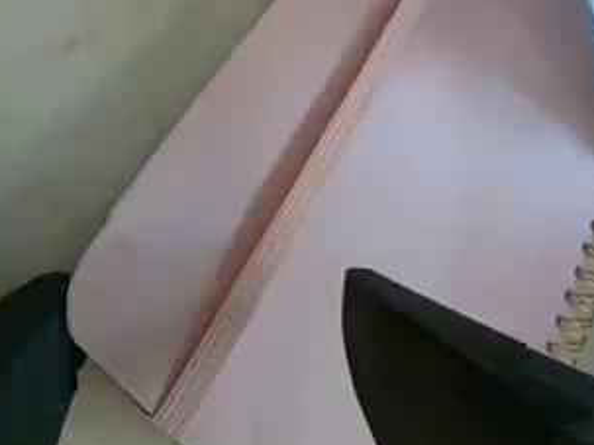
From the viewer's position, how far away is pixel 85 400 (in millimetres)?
101

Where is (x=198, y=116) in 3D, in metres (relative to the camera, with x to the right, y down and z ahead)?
(-0.018, -0.019, 0.115)

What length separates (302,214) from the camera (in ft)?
0.425

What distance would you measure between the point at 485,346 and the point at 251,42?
7.2cm

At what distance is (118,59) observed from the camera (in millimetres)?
104

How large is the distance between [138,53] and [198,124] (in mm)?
17

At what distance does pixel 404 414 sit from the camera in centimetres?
9.1

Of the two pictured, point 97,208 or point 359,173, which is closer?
point 97,208

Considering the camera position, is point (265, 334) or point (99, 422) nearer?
point (99, 422)

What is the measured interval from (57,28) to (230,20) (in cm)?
3.7

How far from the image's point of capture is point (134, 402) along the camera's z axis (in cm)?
10.8

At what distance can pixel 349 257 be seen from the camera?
14.0 centimetres

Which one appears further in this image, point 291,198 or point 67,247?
point 291,198

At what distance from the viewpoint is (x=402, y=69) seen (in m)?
0.151

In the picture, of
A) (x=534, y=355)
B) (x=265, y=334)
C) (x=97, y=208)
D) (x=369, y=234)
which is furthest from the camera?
(x=369, y=234)

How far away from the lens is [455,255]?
166 millimetres

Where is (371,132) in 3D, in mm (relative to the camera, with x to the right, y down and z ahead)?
(15, -20, 144)

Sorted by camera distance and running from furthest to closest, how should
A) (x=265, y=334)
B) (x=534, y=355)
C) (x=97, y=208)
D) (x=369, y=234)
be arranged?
(x=369, y=234), (x=265, y=334), (x=97, y=208), (x=534, y=355)

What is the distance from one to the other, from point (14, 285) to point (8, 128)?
0.024 m

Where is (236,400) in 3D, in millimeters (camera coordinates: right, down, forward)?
(-11, 33, 119)

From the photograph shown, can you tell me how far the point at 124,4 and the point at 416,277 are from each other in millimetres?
91

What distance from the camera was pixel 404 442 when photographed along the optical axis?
91mm

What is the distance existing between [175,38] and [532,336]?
0.131 meters
